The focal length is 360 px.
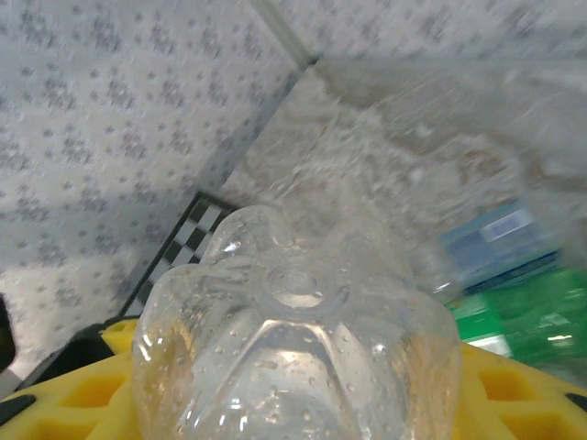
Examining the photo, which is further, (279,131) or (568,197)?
(279,131)

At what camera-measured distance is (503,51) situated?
458mm

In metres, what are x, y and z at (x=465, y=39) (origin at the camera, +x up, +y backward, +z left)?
(0.244, -0.480, -0.231)

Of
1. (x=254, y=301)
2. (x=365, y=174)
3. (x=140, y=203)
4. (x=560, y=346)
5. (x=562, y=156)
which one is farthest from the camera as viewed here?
(x=140, y=203)

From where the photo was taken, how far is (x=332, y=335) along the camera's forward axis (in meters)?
0.063

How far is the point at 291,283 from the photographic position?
7.1 cm

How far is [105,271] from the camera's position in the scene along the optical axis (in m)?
0.662

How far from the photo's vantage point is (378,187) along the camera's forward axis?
465 mm

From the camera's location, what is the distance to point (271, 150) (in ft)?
2.145

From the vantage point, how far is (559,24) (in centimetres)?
38.9

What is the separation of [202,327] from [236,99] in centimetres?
69.9

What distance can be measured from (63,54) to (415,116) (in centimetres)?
51.6

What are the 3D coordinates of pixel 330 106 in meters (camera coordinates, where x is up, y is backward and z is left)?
(0.194, -0.611, -0.061)

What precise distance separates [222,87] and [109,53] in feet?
0.650

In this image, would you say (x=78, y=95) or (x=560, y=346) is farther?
(x=78, y=95)

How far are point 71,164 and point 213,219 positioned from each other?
24.6 centimetres

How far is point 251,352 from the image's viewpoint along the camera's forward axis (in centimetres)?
6.1

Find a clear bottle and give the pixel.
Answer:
(293, 339)
